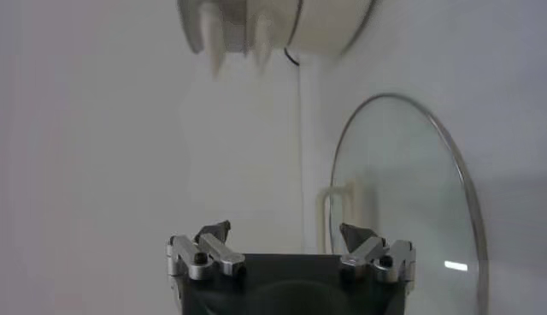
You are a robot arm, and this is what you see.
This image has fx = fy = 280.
- Which sits in front relative to the camera, the cover at [402, 197] or the spot at [275, 69]? Answer in JSON.
- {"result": "cover at [402, 197]"}
- Is the spot at [70, 302] less than 110cm from the camera? Answer in JSON.
- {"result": true}
- What's the camera depth reading for the handle at [321, 219]? Measure in cm. Answer in JSON.
- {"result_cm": 51.0}
- Can you tell how far the spot at [445, 50] is from the camera? Measure in cm. Answer in JSON.
- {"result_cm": 22.0}
- Say which is more distant from the camera: the spot at [371, 104] or the spot at [278, 98]. Answer in JSON.
- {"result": "spot at [278, 98]"}
- Give me the range from the camera to the spot at [181, 196]. Measure in cm. Answer in JSON.
- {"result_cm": 60.2}
- I need the actual distance from the handle at [321, 219] to the cover at [402, 197], not the on-screen one. Measure in cm. Answer in JSON.
- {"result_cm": 25.0}
- The spot at [152, 146] — depth? Measure in cm. Answer in JSON.
- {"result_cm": 60.5}
